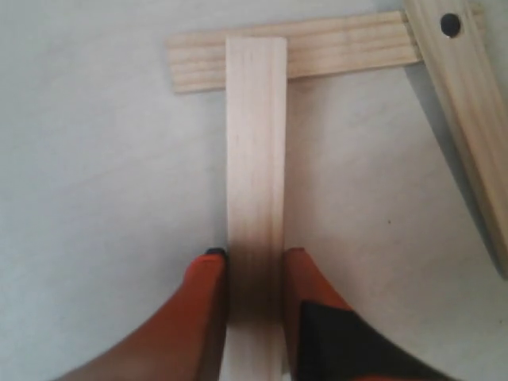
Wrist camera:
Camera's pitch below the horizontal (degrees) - 83°
